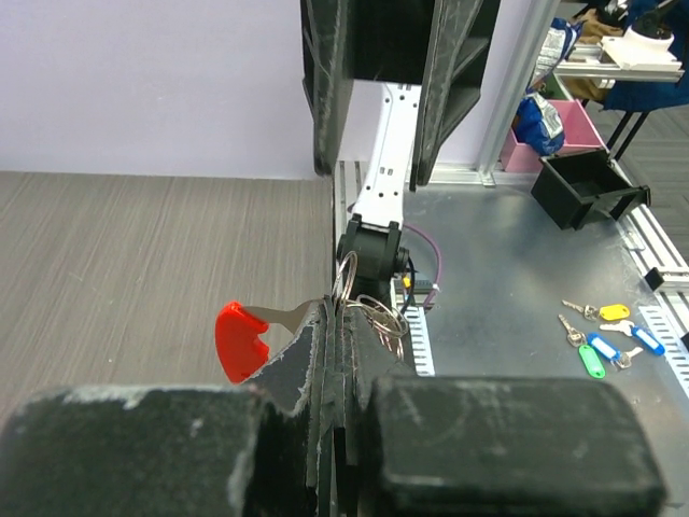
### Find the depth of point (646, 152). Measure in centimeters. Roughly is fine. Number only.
226

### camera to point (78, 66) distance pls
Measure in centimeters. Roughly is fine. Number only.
66

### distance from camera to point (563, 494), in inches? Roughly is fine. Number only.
1

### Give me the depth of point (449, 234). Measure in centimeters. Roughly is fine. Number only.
73

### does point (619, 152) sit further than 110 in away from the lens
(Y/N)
N.

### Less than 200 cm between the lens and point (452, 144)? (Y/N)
Y.

